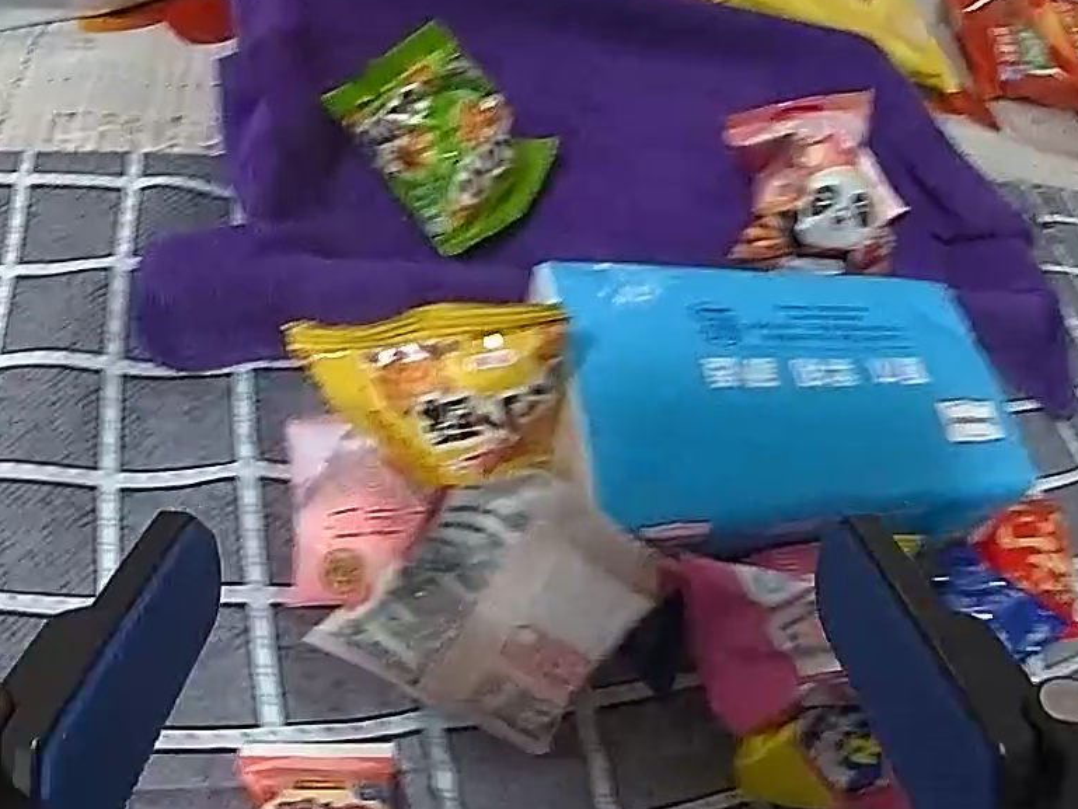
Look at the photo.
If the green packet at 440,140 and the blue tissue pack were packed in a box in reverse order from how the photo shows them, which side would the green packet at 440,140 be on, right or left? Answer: right
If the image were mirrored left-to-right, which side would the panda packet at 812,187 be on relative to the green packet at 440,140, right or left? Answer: left
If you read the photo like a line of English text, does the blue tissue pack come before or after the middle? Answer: after
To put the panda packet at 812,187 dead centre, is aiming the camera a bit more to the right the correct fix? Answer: yes
